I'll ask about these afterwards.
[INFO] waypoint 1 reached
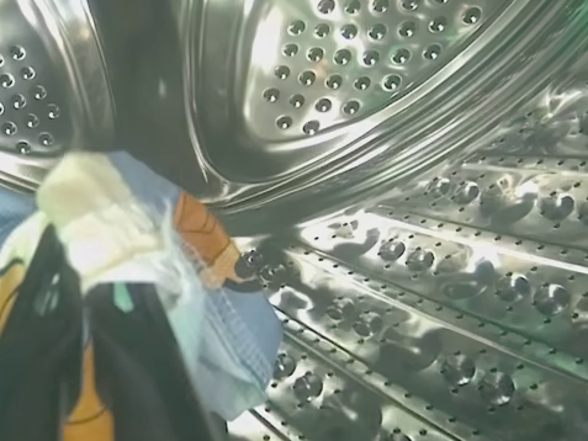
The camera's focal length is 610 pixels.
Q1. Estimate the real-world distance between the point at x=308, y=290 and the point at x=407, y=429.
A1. About 8.2 centimetres.

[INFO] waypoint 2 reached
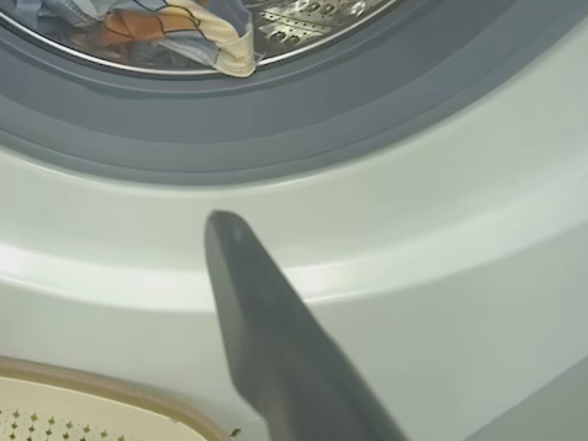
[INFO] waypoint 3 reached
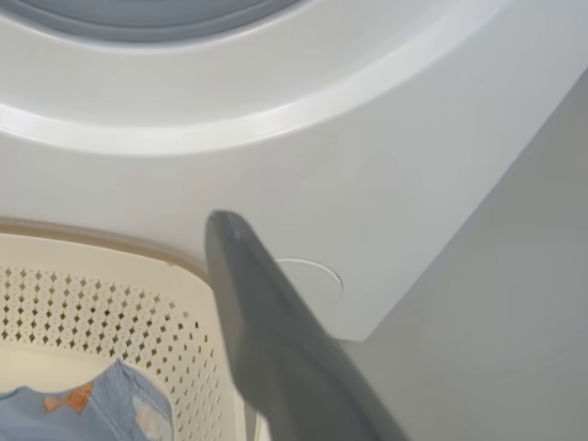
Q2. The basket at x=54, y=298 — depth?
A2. About 48.1 centimetres.

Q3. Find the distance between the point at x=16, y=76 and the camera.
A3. About 35.3 centimetres.

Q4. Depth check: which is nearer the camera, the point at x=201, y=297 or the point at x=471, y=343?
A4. The point at x=201, y=297.

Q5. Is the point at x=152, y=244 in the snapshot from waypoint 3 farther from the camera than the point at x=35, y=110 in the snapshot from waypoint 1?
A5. Yes.

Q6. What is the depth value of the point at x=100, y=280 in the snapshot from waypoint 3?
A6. About 47.3 centimetres.

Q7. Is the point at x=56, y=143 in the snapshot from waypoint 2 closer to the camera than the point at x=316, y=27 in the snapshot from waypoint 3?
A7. Yes.

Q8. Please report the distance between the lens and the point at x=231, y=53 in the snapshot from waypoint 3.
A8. About 37.4 centimetres.

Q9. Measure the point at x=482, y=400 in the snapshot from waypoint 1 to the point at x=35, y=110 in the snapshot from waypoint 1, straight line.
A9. About 24.2 centimetres.

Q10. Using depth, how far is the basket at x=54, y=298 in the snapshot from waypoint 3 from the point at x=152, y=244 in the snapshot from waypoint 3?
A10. About 9.8 centimetres.

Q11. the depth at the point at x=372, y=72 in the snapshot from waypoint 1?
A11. About 32.8 centimetres.

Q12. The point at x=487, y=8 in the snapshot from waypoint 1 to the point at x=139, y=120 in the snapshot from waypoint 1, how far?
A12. About 17.9 centimetres.

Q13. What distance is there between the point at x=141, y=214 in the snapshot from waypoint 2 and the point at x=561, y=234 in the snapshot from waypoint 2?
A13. About 19.3 centimetres.

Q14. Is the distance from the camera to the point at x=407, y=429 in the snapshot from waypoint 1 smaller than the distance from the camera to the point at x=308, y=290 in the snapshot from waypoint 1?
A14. Yes.

